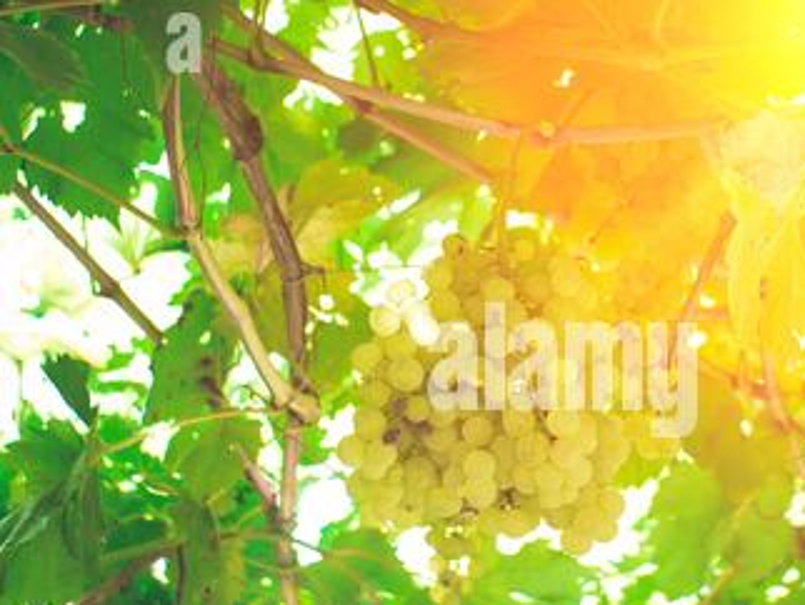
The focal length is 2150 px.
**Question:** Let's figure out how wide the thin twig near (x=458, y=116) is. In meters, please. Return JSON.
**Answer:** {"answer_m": 0.007}

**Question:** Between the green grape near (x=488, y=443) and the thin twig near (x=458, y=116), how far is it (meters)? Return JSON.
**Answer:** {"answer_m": 0.161}

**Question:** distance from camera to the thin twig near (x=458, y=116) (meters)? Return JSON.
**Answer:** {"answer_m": 1.023}

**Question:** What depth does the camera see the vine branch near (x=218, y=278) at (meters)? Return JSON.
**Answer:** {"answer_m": 1.030}

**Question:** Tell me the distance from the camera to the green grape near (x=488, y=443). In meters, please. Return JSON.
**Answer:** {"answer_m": 0.979}

